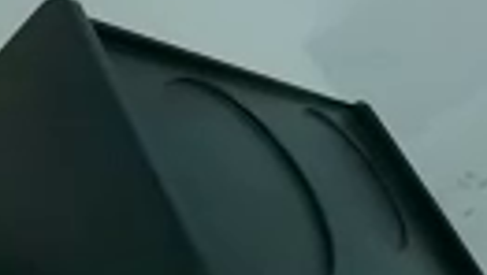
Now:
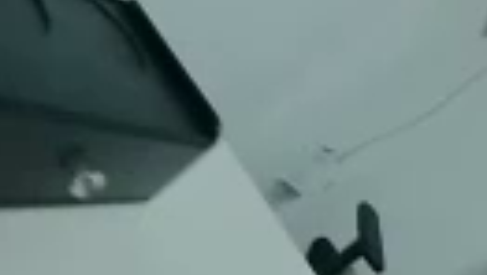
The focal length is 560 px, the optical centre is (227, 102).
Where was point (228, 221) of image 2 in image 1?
out of view
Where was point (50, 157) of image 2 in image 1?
out of view
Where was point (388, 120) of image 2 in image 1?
out of view
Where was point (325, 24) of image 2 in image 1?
out of view
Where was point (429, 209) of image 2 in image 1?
out of view
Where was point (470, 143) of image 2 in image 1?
out of view
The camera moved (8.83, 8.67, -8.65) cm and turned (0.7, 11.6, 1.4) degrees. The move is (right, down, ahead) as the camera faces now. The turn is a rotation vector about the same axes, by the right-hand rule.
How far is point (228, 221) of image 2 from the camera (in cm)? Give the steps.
In image 1: out of view, so can't triangulate
Estimated depth ≈ 52.0 cm
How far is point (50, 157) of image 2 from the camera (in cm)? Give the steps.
In image 1: out of view, so can't triangulate
Estimated depth ≈ 24.8 cm
